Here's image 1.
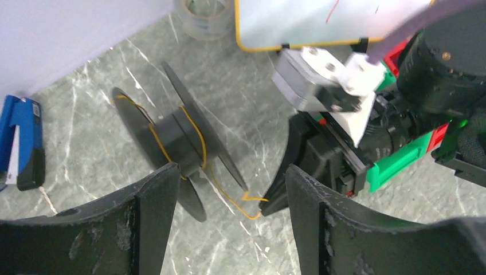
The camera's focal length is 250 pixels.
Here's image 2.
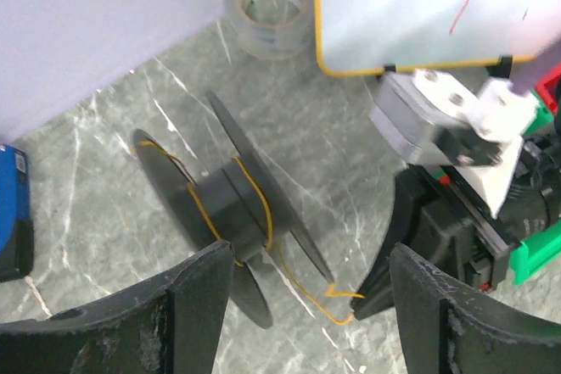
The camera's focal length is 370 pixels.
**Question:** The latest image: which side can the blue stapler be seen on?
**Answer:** Left

